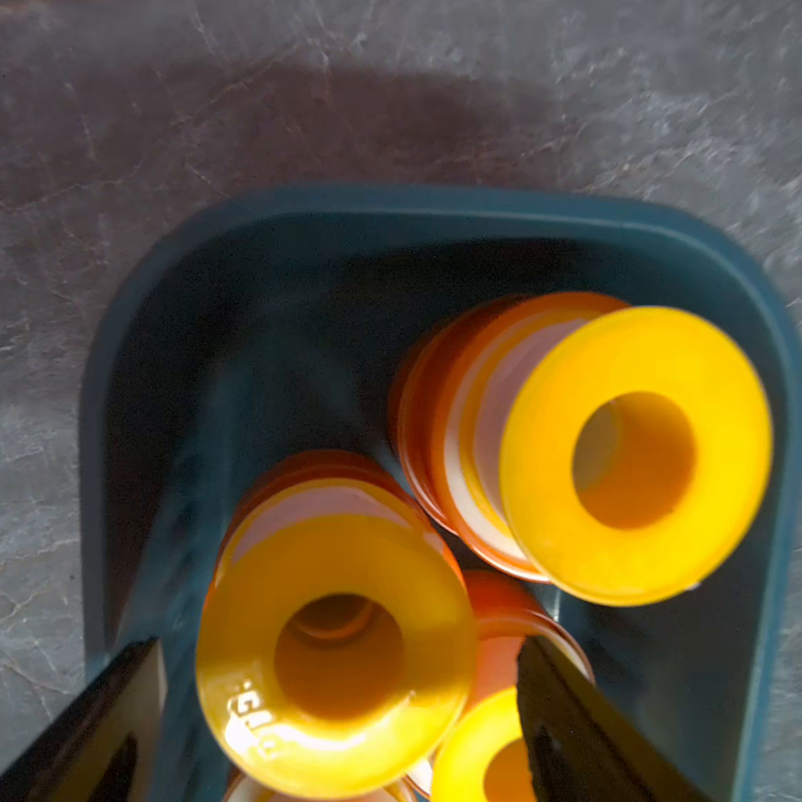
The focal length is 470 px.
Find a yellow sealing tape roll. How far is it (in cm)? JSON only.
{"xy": [628, 536], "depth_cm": 9.9}
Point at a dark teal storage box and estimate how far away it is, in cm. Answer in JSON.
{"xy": [260, 326], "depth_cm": 15.9}
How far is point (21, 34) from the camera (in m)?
0.147
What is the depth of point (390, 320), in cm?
16.1
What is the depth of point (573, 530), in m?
0.098
